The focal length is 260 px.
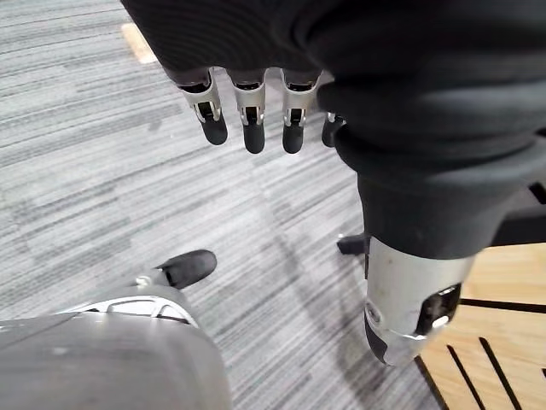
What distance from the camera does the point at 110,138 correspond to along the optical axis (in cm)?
58.2

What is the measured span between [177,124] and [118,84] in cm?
15.9

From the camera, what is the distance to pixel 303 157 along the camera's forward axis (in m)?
0.754

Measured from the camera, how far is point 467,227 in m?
0.069

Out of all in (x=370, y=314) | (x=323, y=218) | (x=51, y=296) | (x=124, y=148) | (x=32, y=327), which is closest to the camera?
(x=370, y=314)

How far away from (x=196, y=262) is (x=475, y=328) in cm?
56.7

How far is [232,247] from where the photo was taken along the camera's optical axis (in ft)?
2.032

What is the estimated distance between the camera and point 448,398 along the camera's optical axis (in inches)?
25.31

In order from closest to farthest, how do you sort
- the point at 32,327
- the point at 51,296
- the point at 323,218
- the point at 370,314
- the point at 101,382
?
the point at 370,314
the point at 101,382
the point at 32,327
the point at 51,296
the point at 323,218

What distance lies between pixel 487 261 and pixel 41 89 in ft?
3.072

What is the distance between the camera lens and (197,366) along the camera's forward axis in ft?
0.678

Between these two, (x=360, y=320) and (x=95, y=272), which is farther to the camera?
(x=360, y=320)

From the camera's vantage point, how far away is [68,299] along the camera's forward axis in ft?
1.608

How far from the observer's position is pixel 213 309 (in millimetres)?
573

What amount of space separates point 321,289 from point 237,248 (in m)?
0.245

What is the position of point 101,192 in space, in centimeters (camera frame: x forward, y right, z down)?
(55.1, -37.9, -4.2)

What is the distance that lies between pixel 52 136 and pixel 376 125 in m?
0.714

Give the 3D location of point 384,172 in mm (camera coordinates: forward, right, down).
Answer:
(64, 26, -10)

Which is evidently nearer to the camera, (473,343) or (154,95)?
(473,343)

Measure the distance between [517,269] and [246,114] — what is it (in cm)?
46.2

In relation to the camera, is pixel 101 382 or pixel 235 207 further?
pixel 235 207

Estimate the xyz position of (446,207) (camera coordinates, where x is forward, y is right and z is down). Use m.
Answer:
(0.065, 0.042, -0.001)

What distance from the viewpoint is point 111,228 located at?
1.776ft
